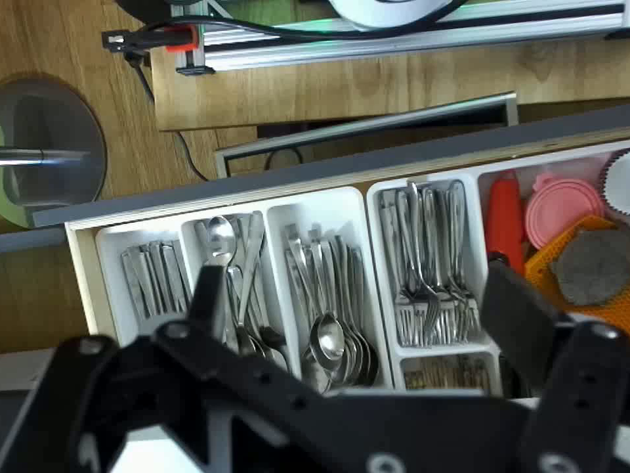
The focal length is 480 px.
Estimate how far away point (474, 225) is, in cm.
57.0
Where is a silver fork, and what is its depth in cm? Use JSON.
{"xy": [411, 225], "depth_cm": 60.0}
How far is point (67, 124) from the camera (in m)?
1.544
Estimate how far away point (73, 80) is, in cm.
152.1
